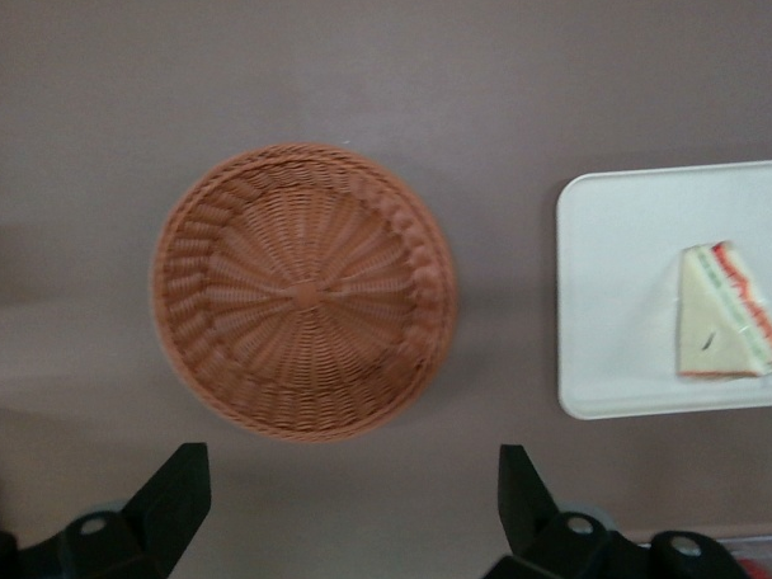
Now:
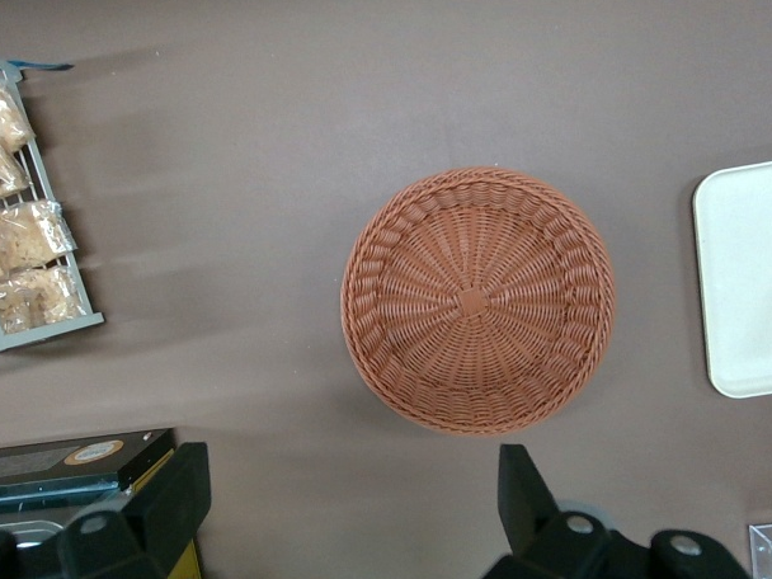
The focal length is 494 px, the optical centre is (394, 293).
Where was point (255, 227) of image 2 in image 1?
[70, 188]
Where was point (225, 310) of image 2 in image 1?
[33, 279]
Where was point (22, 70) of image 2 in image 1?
out of view
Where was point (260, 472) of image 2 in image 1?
[72, 461]
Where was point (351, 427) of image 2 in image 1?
[174, 419]
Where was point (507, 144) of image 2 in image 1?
[360, 120]
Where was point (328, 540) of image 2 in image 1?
hidden
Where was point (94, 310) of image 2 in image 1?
out of view
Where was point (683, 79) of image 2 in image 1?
[558, 68]
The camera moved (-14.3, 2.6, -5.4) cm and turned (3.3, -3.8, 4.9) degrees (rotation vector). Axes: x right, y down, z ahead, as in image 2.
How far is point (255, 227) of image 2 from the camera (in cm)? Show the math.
Same point in image 1: (70, 188)
Lens distortion: small
Without the rotation = (70, 188) rotated by (-3.3, 3.8, -4.9) degrees = (111, 246)
Parallax in x = 111 - 255 = -144 px
Pixels from centre = 111 - 394 = -283 px
Depth = (focal length * move right - pixels from centre * move ahead) / parallax = (494 * (-14.3) - (-283) * (-5.4)) / (-144) = (-7064.2 - 1528.2) / (-144) = -8592.4 / (-144) = 59.7 cm
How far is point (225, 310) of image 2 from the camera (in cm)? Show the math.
Same point in image 1: (33, 279)
Lens distortion: small
Without the rotation = (33, 279) rotated by (-3.3, 3.8, -4.9) degrees = (82, 336)
Parallax in x = 82 - 225 = -143 px
Pixels from centre = 82 - 394 = -312 px
Depth = (focal length * move right - pixels from centre * move ahead) / parallax = (494 * (-14.3) - (-312) * (-5.4)) / (-143) = (-7064.2 - 1684.8) / (-143) = -8749 / (-143) = 61.2 cm
